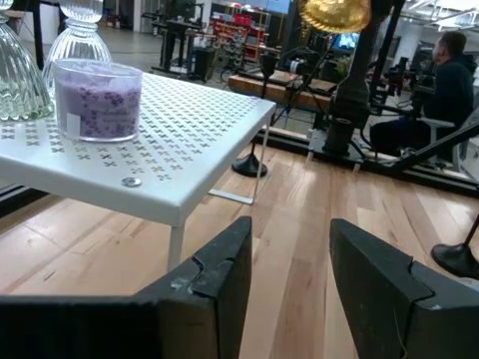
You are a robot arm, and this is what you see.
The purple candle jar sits 196 mm from the camera.
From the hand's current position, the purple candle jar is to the left.
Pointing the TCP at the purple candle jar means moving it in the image up.
